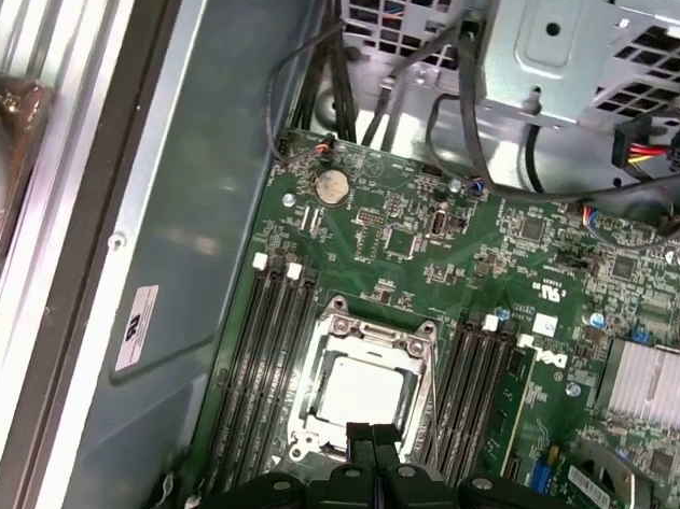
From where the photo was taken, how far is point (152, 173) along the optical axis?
0.113m

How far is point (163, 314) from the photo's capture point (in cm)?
17.1

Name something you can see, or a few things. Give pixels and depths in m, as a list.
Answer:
- cpu cover (372, 339): 0.250 m

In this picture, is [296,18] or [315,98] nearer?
[296,18]

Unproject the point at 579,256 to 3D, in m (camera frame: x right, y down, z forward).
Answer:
(0.143, 0.001, 0.253)

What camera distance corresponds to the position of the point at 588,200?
0.246 meters

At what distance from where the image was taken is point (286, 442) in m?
0.255

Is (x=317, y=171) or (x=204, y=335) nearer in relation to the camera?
(x=204, y=335)

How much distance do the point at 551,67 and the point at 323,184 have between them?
13.0cm

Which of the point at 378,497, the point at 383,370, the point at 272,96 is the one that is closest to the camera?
the point at 378,497

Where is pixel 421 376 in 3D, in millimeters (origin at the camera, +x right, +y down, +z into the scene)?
(48, 72, 250)

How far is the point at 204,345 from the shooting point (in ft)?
0.774

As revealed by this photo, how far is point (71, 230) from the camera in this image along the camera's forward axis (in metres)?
0.112

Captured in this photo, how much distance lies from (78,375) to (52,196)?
228 mm

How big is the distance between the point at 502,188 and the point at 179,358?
0.647ft

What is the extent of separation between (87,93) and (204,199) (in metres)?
0.175

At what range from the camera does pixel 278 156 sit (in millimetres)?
242

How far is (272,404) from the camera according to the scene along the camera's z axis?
25.3 centimetres
